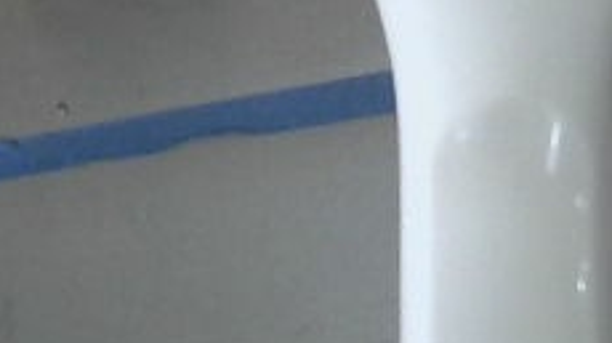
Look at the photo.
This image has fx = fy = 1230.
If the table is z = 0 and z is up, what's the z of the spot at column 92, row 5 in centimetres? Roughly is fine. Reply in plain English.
Its height is 0 centimeters.

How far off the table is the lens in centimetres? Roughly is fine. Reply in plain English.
It's 28 centimeters up.

